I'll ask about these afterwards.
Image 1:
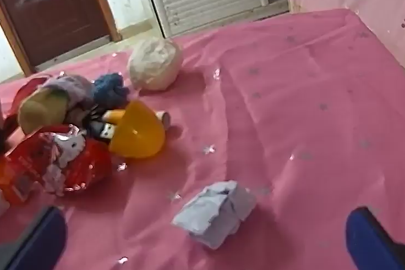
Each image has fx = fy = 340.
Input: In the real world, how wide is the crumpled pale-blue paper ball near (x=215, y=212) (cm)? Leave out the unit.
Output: 3.4
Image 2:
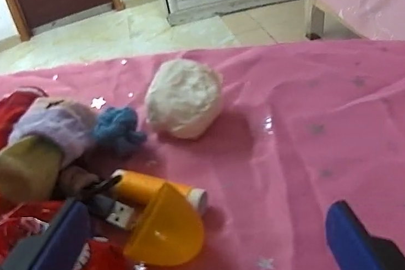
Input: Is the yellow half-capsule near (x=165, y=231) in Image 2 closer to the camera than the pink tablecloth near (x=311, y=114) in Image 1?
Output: Yes
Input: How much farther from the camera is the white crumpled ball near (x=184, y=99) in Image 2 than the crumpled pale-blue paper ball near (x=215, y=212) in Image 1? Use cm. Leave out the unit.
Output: 6.3
